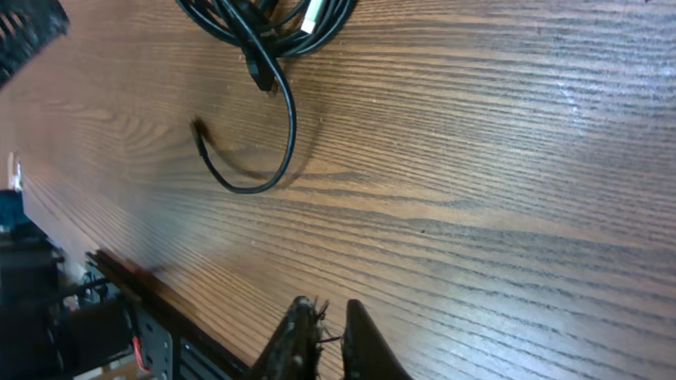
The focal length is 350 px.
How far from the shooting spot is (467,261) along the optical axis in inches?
7.47

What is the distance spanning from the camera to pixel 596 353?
160 millimetres

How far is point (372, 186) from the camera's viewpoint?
0.22m

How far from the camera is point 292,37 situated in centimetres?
23.4

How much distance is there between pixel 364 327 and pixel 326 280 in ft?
0.59

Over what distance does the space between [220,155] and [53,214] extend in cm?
51.3

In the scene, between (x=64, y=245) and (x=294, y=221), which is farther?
(x=64, y=245)

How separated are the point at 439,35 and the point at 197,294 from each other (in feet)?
1.07

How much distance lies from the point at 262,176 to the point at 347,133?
0.292 ft

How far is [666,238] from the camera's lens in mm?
141

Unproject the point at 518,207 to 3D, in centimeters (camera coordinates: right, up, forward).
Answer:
(9.0, -0.8, 17.2)

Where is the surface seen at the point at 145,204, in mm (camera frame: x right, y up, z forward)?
(-226, -17, 401)

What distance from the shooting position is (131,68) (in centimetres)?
38.7

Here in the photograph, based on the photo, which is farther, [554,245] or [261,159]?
[261,159]

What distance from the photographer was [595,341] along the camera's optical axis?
160 mm

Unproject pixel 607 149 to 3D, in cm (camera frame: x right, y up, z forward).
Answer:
(11.7, 1.8, 14.9)

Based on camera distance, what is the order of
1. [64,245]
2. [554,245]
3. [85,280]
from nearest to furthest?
[554,245] → [85,280] → [64,245]

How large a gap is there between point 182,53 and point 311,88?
0.17m

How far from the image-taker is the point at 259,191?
0.27 meters

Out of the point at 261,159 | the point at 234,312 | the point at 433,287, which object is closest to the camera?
the point at 433,287

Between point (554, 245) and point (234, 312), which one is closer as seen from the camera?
point (554, 245)

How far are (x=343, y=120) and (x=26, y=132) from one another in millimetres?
755

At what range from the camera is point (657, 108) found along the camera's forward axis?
0.455ft
